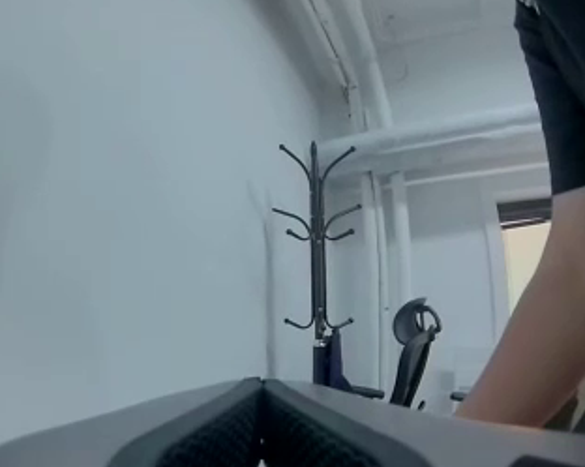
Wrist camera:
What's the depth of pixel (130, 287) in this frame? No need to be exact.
23 in
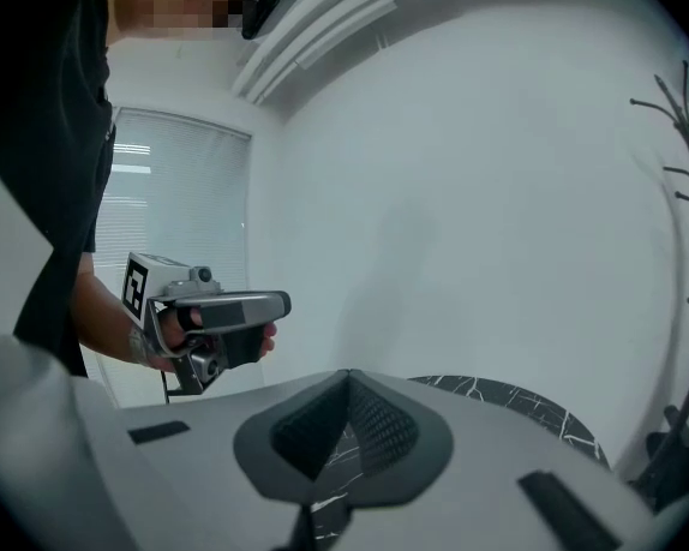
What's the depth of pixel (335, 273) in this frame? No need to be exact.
41 in
